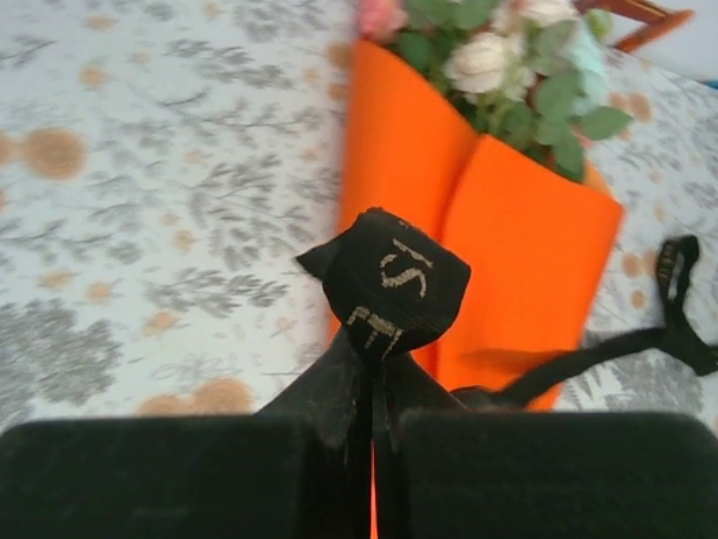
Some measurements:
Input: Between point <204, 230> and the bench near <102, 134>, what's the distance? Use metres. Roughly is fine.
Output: Around 0.10 m, point to point.
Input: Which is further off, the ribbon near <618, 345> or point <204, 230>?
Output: The ribbon near <618, 345>.
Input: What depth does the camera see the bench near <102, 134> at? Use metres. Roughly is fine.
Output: I'd say 0.40 m.
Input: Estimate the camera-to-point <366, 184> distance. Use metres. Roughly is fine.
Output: Looks like 0.43 m.
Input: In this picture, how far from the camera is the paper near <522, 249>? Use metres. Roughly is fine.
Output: It's 0.47 m away.
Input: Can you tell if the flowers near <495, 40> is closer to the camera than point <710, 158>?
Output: yes
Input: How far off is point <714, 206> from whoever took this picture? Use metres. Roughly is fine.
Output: I'd say 0.68 m.
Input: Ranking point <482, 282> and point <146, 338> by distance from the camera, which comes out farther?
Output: Point <482, 282> is more distant.
